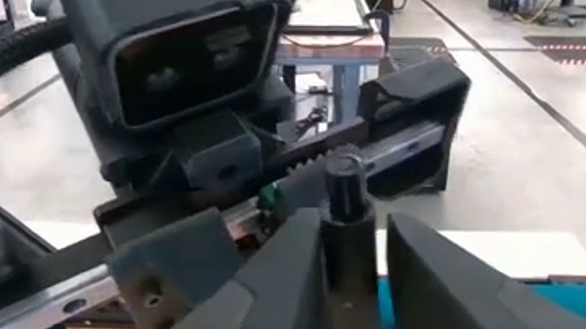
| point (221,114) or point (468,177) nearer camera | point (221,114) |
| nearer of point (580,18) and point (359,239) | point (359,239) |
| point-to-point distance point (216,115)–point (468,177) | 2563 mm |
